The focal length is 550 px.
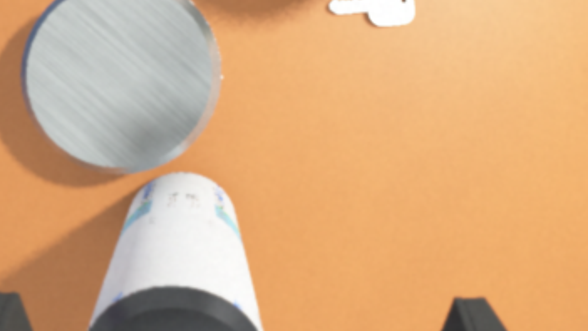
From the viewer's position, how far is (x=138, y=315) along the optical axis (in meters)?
0.131

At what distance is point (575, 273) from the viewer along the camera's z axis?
0.318 m

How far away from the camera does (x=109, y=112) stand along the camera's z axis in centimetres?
21.3

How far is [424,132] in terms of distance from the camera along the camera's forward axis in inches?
10.91

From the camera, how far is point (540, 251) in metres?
0.308

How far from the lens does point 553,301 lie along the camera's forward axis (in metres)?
0.319

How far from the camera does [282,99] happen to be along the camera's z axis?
26.0 centimetres

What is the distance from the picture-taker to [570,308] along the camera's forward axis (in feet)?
1.063
